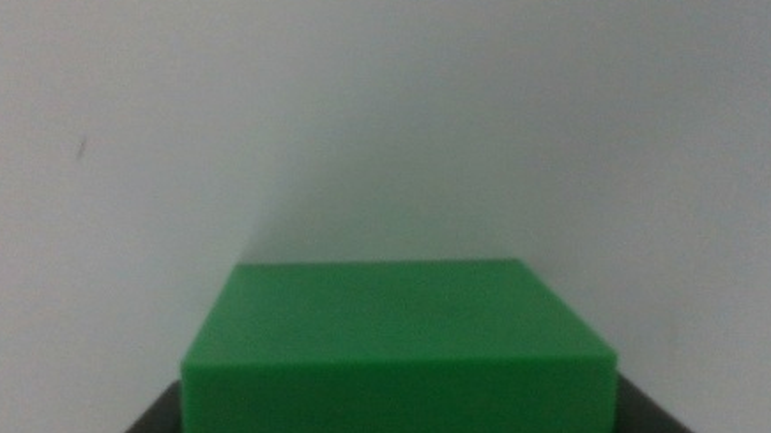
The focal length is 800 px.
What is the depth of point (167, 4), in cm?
13.0
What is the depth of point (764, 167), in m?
0.148
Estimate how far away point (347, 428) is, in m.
0.091
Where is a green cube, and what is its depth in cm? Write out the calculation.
Location: (400, 384)
Opposite edges: (184, 406), (612, 406)
Size in pixels = 612 - 184 = 428 px
True size: about 5.2 cm
Distance = focal length * true size / size in pixels = 800 * 5.2 / 428 = 9.7 cm
